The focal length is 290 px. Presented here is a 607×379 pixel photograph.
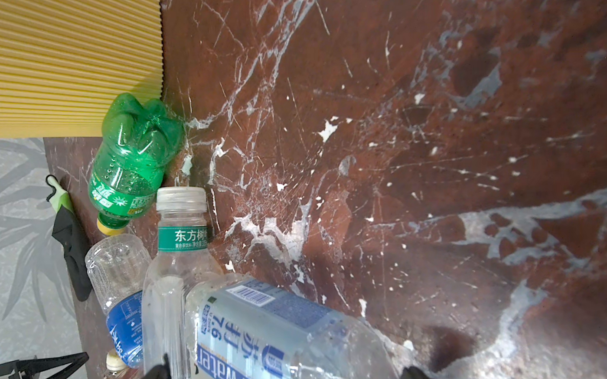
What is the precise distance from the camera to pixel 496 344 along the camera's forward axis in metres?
0.133

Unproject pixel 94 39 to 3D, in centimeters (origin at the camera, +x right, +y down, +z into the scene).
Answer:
(-16.9, -11.3, 23.3)

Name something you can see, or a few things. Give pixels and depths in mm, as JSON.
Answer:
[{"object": "green bottle", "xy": [128, 161], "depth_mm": 241}]

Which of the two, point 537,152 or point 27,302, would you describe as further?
point 27,302

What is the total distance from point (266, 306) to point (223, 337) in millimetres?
34

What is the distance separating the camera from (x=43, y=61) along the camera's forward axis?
0.687 feet

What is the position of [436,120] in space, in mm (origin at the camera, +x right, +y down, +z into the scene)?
(61, -30, 144)

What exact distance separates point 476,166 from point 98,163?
28.6 centimetres

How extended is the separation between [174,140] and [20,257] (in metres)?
0.634

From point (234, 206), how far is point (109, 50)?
0.162 meters

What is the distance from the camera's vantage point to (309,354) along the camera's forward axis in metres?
0.132

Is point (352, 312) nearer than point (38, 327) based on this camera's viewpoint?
Yes

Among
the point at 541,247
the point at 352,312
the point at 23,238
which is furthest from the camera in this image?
the point at 23,238

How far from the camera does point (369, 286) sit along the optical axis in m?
0.168

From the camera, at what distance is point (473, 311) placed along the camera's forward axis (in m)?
0.138

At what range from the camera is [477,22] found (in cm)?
13.4

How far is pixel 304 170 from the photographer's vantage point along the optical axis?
7.54 inches

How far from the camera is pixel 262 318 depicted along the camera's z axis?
0.151 m
